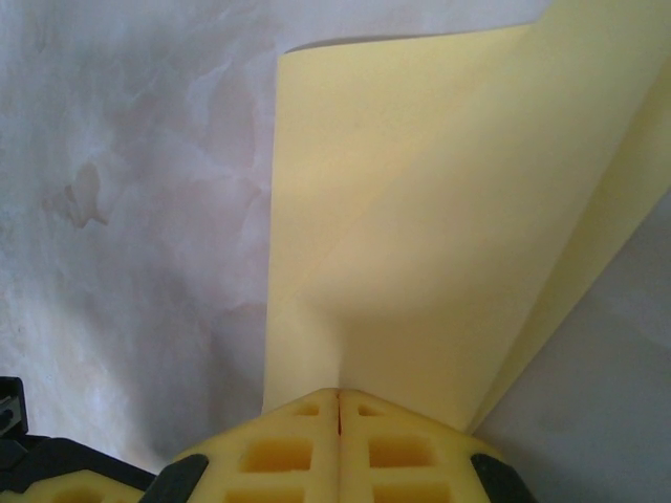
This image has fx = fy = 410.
Quick one: the point at x=49, y=189 nearer the lens than the point at x=298, y=319? (yes/no)
no

Find the distance between the point at x=33, y=365 and the camera.
25.8 centimeters or so.

Judging by depth only, is the point at x=272, y=440 nearer to the viewer than the point at x=175, y=100? (yes/no)
yes

Along the viewing direction, how far away is the point at x=433, y=235?
7.6 centimeters.

What is the depth value of the point at x=311, y=123?
The camera is 9.2 centimeters from the point at x=311, y=123.

Say how far the point at x=175, y=100 is from the point at x=33, y=365.
~22.8 centimeters

